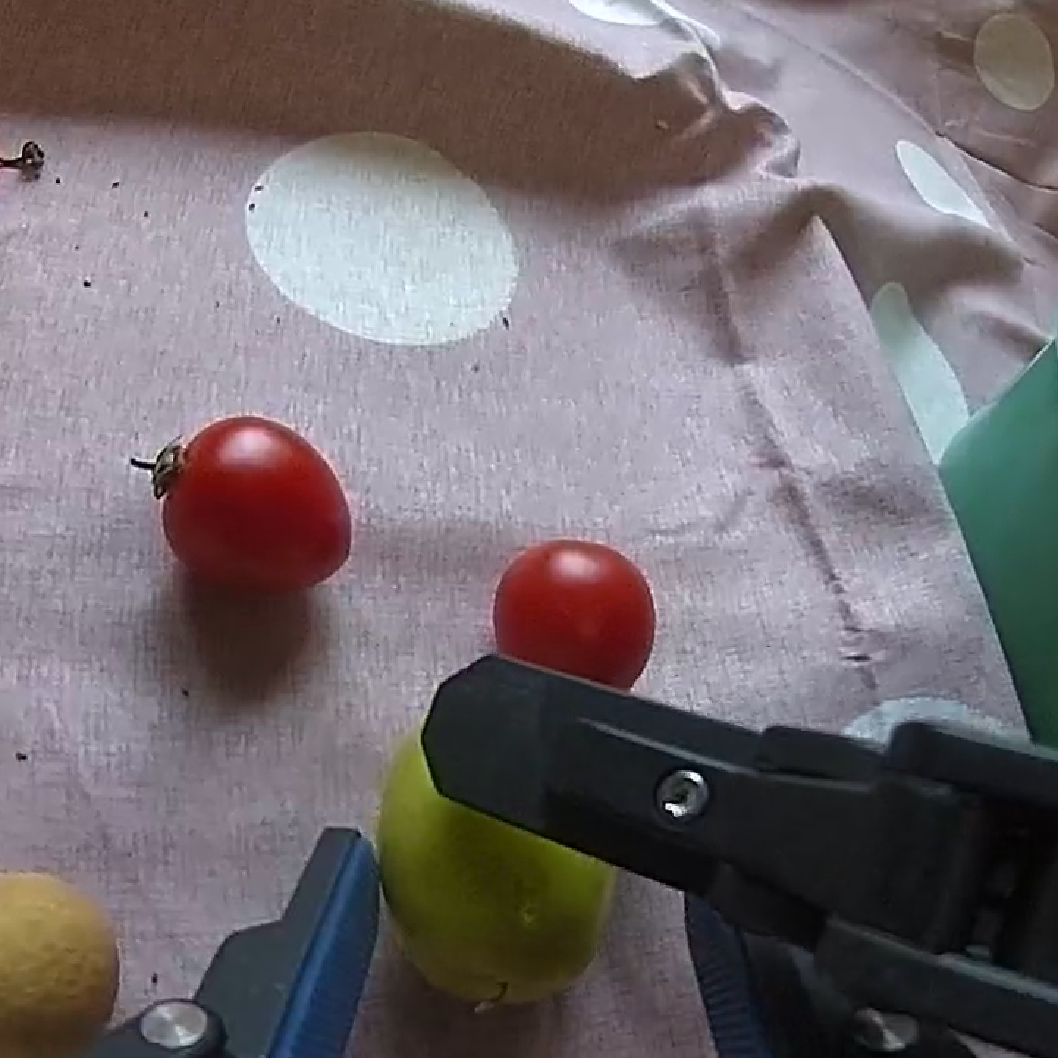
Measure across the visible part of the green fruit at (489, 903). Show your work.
Actual size ~ 3.3 cm
Edges: (377, 827), (585, 969)
Size in the image = sqrt((585 - 377)**2 + (969 - 827)**2) = 252 px
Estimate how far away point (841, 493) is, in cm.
19.2
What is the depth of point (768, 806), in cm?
7.2
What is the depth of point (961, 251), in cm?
32.4
